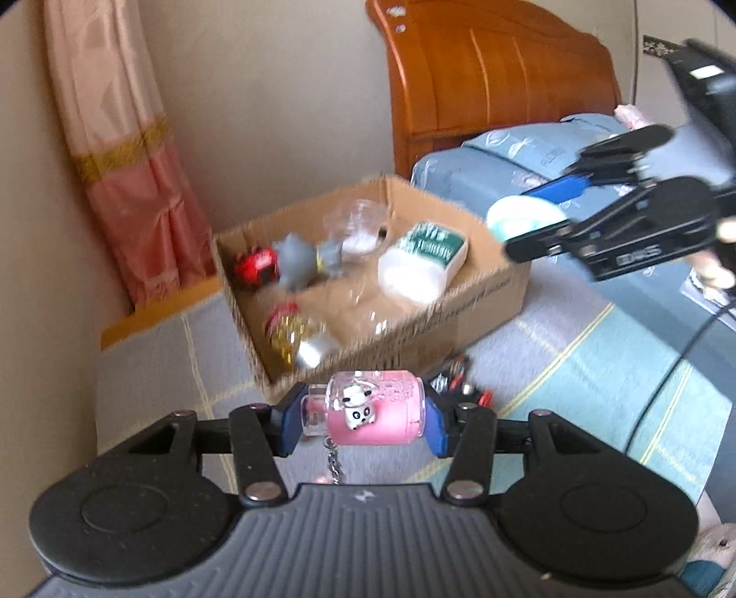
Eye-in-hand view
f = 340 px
Any idea how far the cardboard box at (483,295) is from the grey toy at (295,265)?
[A] 27.8 inches
[B] 14.5 inches
[C] 7.5 inches
[D] 53.4 inches
[C]

Any idea how far the small pink bottle at (375,414) is from the spot at (444,314)?
[A] 20.5 inches
[B] 10.6 inches
[C] 5.5 inches
[C]

Any idea how far the black-and-red block at (460,387) is from the case at (525,216)?
[A] 7.9 inches
[B] 4.7 inches
[B]

Any idea how far the red toy car at (255,272) is from the green-and-white pack at (423,262)?
[A] 7.1 inches
[B] 14.4 inches
[A]

Any idea how far the spot at (113,425) is from the gold-filled jar at (295,336)?
[A] 8.6 inches
[B] 12.4 inches
[A]

